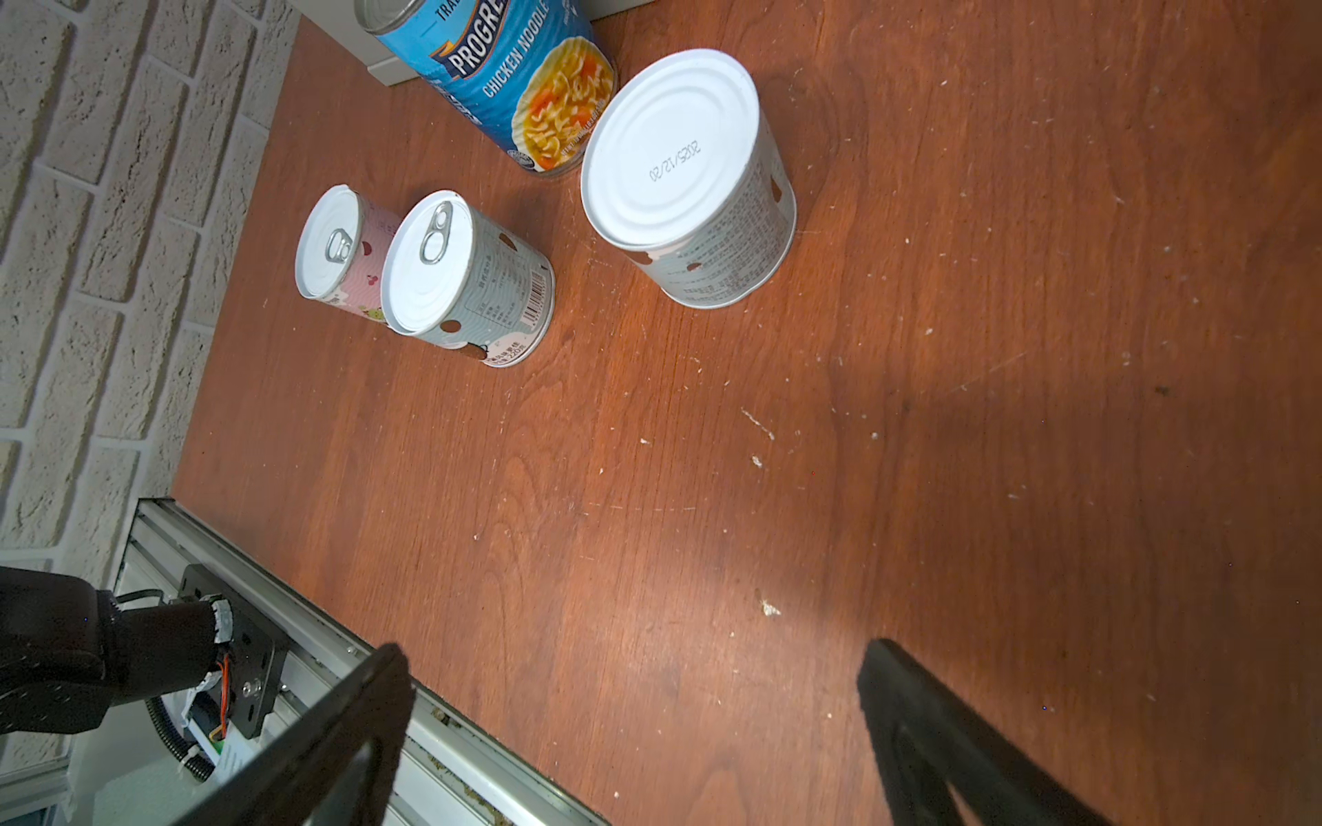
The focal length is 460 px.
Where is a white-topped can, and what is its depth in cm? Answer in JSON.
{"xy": [351, 228], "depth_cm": 29.9}
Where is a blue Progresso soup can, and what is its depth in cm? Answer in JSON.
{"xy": [511, 58], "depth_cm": 22.5}
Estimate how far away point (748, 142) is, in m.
0.159
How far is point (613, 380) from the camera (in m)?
0.247
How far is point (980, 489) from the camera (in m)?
0.159
